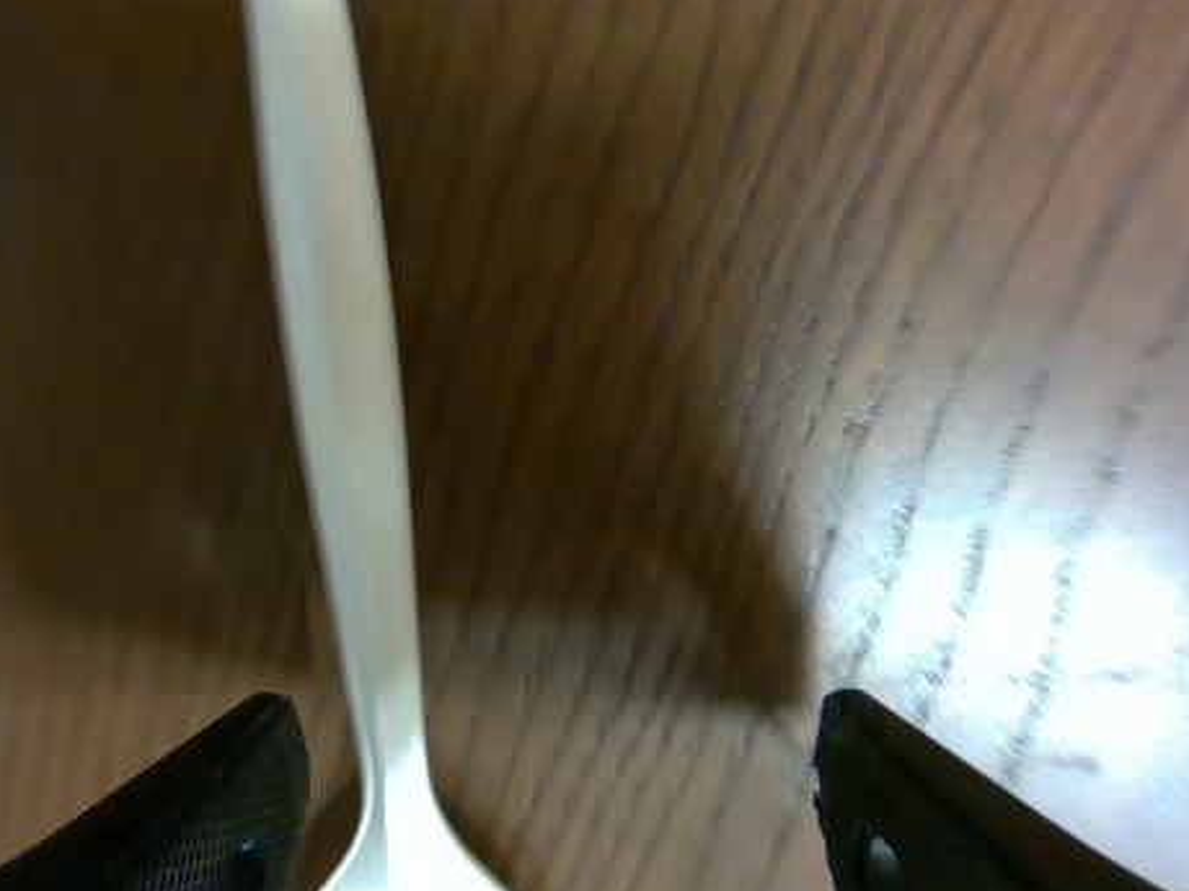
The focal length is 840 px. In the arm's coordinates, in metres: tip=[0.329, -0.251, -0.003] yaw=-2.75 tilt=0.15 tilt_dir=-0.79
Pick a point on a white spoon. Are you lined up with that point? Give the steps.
White spoon: at (407, 874)
Spot straight below the gripper: (549, 710)
Offset right in the image ~ -0.018 m
Offset up in the image ~ -0.026 m
Image right, in the arm's axes = (cos(yaw), sin(yaw)) = (cos(-2.75), sin(-2.75)) = (-0.924, -0.382)
Image up, in the arm's axes = (-sin(yaw), cos(yaw)) = (0.382, -0.924)
Move = offset right * image right + offset up * image up = -0.018 * (-0.924, -0.382) + (-0.026) * (0.382, -0.924) = (0.007, 0.031) m
Target = tip + move = (0.329, -0.251) + (0.007, 0.031) = (0.336, -0.220) m
Distance to move = sqrt(0.007**2 + 0.031**2) = 0.032 m
Lined up (within 0.02 m)? 0.032 >= 0.02, so no
